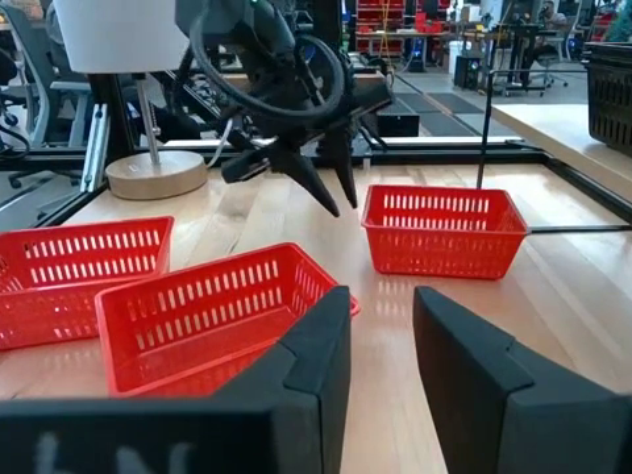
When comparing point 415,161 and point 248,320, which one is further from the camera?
point 415,161

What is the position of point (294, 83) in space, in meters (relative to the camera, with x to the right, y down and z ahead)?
(-0.018, -0.131, 0.365)

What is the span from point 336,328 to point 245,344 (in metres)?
0.282

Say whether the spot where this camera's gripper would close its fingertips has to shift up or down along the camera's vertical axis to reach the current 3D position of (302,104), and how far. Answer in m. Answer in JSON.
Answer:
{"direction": "up", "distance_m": 0.132}

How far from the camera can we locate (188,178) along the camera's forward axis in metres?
0.657

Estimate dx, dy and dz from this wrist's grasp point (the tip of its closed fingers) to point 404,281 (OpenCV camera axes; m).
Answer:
(0.071, 0.025, 0.312)

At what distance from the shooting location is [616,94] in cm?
27.4

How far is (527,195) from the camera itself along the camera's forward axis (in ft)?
2.013

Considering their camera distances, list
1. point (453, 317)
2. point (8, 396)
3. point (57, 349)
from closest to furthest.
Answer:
1. point (453, 317)
2. point (8, 396)
3. point (57, 349)

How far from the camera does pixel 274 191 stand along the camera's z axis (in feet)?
2.125

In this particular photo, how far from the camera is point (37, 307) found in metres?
0.334

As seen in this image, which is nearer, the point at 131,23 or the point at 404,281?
the point at 404,281

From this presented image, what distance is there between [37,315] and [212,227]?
0.771ft

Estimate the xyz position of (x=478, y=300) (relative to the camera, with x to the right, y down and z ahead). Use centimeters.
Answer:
(15.2, 6.0, 38.7)

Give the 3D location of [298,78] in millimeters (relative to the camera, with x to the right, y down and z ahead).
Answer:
(-14, -134, 363)

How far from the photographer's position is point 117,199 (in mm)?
644

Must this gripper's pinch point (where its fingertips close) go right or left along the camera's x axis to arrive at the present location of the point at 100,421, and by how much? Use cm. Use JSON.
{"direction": "left", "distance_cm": 3.6}

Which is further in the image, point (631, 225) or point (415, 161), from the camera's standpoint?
point (415, 161)

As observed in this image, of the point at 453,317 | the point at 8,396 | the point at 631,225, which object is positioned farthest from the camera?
the point at 631,225

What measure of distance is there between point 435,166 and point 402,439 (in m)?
0.563

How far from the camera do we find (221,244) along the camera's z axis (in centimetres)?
50.1

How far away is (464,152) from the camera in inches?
29.63

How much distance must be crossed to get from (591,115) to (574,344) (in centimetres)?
18.2

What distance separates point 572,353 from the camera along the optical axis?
321mm

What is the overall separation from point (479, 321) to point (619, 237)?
0.530 meters

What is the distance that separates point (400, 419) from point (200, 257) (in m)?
0.288

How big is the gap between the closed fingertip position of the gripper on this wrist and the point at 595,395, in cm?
5.7
